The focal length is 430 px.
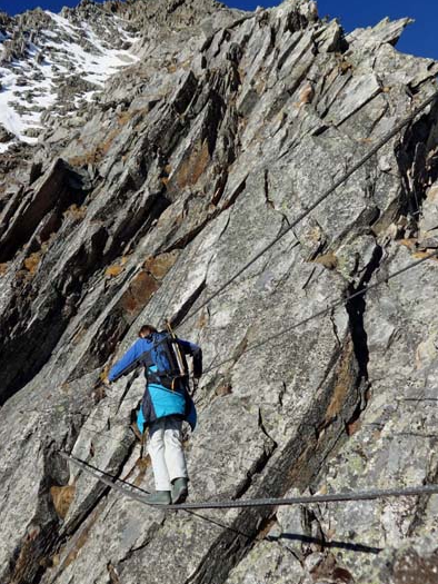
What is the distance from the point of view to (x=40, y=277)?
15.4 m

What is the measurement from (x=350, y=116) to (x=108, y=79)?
65164 millimetres

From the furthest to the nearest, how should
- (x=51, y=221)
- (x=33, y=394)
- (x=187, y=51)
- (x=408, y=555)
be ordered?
(x=187, y=51), (x=51, y=221), (x=33, y=394), (x=408, y=555)

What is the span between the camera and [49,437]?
11.8 m

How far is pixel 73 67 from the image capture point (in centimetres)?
7953

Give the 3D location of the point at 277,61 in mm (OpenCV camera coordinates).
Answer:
(2699, -10593, 20486)

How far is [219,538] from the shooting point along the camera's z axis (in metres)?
8.83

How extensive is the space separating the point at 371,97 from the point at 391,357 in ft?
34.6

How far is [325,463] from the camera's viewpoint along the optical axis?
9994 millimetres

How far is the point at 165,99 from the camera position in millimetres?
20613

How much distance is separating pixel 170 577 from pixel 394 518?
469 centimetres

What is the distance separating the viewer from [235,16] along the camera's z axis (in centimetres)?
4523

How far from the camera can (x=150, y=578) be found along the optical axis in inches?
340

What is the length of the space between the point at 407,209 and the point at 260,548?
1113 cm

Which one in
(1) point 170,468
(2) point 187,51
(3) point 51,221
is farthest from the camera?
(2) point 187,51

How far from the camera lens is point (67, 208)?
17580 mm

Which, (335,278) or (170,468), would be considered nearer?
(170,468)

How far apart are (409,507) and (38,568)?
878 centimetres

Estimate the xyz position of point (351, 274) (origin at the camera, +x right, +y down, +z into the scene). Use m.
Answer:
(3.84, -0.49, 12.48)

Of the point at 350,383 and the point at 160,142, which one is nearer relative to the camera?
the point at 350,383

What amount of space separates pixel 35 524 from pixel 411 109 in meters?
18.0

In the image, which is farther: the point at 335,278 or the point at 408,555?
the point at 335,278

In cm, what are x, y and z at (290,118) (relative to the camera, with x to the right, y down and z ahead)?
(289, -695, 1773)
